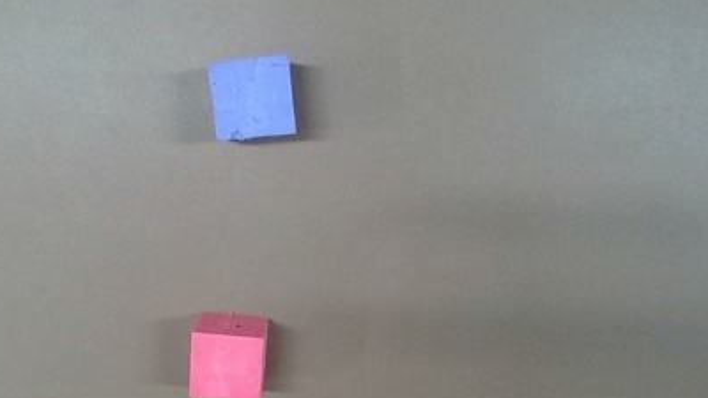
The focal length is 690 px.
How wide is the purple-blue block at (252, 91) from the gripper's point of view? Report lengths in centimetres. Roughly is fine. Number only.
6
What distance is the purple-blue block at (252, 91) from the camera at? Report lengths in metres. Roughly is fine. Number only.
0.52
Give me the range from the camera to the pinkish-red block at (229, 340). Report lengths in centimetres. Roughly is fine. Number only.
56
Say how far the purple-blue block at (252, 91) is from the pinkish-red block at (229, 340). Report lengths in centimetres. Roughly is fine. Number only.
20
